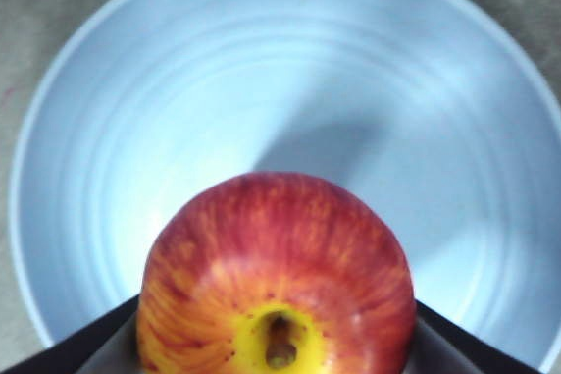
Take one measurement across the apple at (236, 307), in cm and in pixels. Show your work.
Physical size ≈ 6.4 cm
Edge pixels: (138, 307), (415, 307)
Apparent size = 415 - 138 = 277 px
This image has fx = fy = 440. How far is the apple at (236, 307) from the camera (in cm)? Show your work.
Depth = focal length × physical size / apparent size = 440 × 6.4 / 277 = 10.2 cm
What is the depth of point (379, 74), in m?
0.164
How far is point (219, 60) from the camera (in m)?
0.169
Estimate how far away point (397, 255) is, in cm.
10.2
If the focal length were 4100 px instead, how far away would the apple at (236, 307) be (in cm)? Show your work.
Depth = focal length × physical size / apparent size = 4100 × 6.4 / 277 = 94.7 cm
